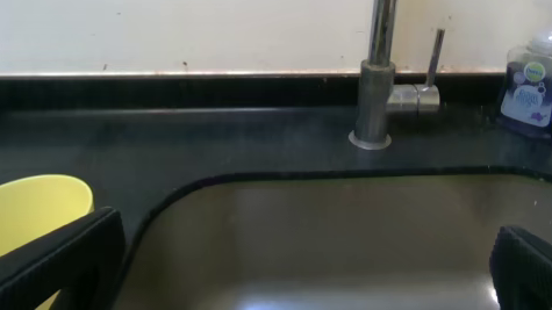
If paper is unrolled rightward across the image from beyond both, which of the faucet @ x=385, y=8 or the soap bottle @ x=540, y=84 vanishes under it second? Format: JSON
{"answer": "the soap bottle"}
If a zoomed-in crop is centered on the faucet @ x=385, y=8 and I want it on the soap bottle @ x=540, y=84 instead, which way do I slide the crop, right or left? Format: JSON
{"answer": "right"}
